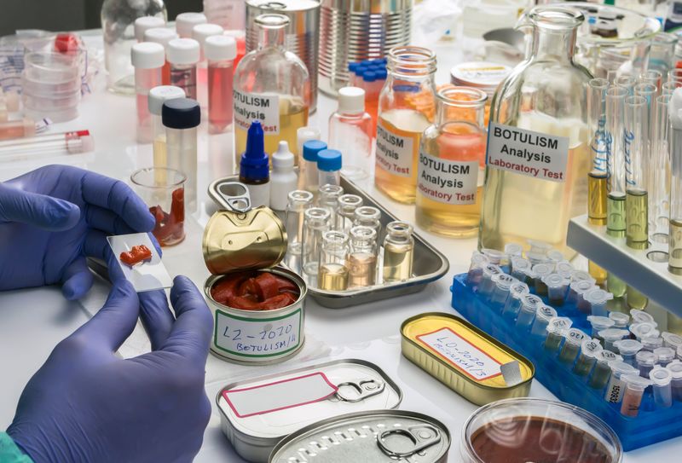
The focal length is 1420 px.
Ignore everything else; how wide is the open food can in inches? Just the number.
=> 2.5
Ignore everything else; how wide is the metal tin lid at (x=241, y=232) in inches? Just the number.
=> 2.5
Depth-wise, which is further back, the screw-top jar at (x=403, y=119) or the metal tray?
=> screw-top jar
If you measured the screw-top jar at (x=403, y=119) with a tape, what would you get along its longest side in inches? Just the number.
=> 4.8
Give an estimate of the overall length of the open food can. [inches] Just the number.
=> 4.8
